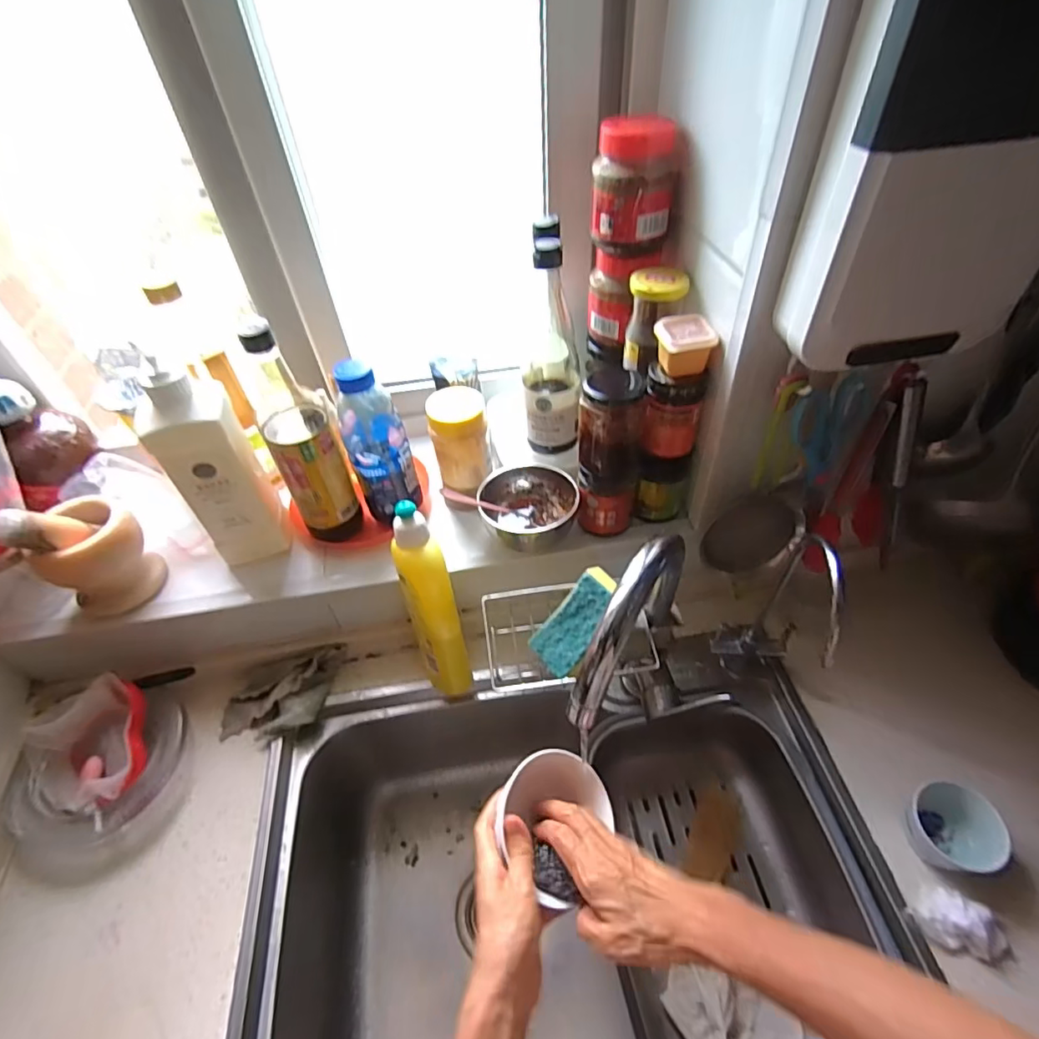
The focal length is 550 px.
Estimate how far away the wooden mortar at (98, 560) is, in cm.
63.4
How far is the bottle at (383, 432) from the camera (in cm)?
66.5
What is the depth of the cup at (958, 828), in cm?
53.1
